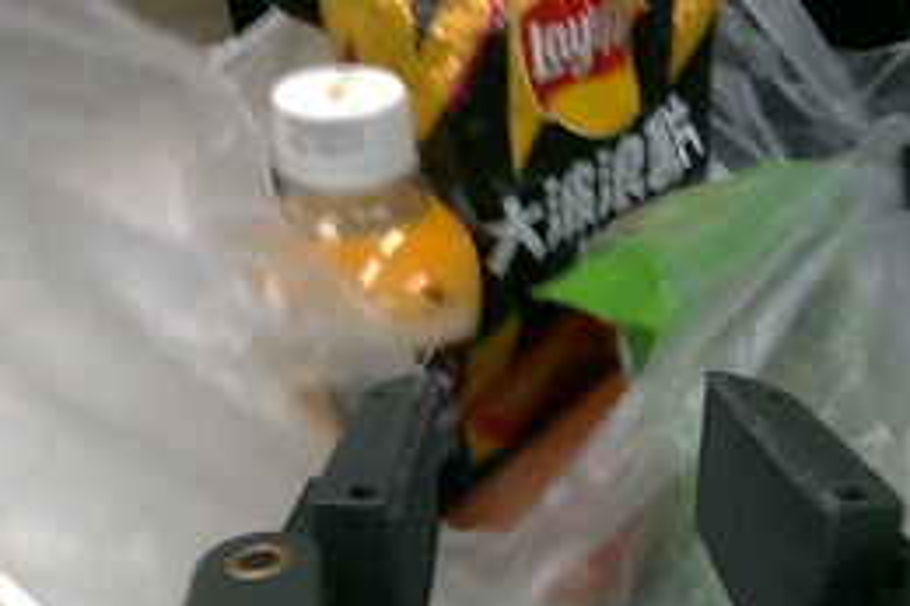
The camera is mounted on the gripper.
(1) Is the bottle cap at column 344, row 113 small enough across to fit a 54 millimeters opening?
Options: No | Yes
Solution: Yes
